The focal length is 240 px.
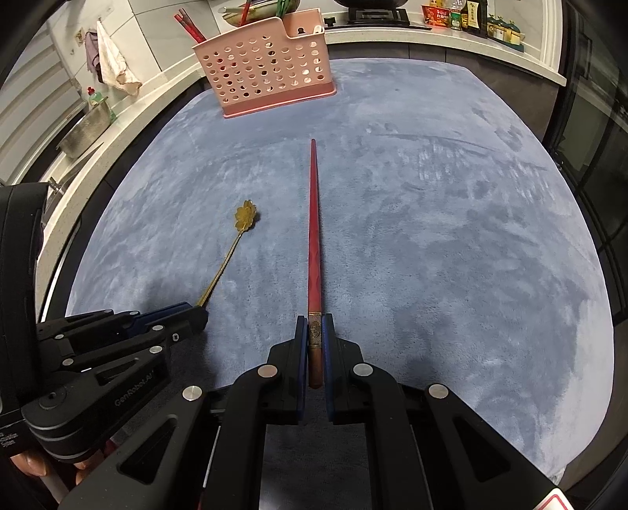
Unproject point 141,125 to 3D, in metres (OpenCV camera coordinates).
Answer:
(-0.423, -0.336, 0.403)

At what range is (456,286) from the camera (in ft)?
0.461

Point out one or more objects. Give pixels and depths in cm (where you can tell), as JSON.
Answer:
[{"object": "hanging cloth", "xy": [112, 59]}, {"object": "pink perforated basket", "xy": [267, 66], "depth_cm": 25.0}, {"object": "long red chopstick", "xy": [314, 235], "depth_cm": 16.7}, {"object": "spoon", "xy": [227, 257], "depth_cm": 18.9}, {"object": "white counter", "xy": [431, 35]}, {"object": "metal pot", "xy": [84, 130]}]

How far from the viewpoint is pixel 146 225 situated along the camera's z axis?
0.786ft

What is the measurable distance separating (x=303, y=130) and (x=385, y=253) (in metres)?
0.189

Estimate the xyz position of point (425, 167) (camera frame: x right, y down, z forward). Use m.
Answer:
(0.100, -0.088, 0.195)

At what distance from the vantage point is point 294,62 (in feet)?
0.816

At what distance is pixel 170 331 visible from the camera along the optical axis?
0.124m

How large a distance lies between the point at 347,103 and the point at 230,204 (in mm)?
211

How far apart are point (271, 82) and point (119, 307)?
1.142ft

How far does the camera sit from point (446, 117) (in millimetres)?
231

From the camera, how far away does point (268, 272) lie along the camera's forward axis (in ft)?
0.574

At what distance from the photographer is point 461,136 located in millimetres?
210

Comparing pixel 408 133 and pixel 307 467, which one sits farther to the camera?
pixel 408 133

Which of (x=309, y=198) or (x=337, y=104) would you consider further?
(x=337, y=104)

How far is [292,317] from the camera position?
15.4 centimetres

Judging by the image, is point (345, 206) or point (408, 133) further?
point (408, 133)

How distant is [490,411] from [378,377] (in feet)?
0.337
